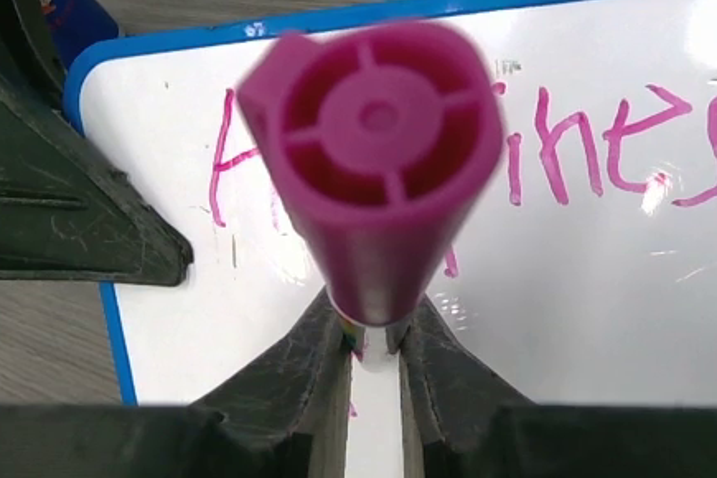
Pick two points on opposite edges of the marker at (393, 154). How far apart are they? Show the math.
Actual size: about 1.9 cm
Edges: (284, 205), (498, 106)
Apparent size = sqrt((498 - 284)^2 + (205 - 106)^2) = 236 px
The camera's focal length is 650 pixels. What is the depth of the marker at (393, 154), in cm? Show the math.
Depth = focal length * actual size / apparent size = 650 * 1.9 / 236 = 5.2 cm
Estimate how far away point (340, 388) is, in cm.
10.6
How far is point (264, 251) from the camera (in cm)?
19.7
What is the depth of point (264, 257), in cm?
19.7
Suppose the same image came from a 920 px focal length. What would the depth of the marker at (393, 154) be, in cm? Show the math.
Depth = focal length * actual size / apparent size = 920 * 1.9 / 236 = 7.4 cm
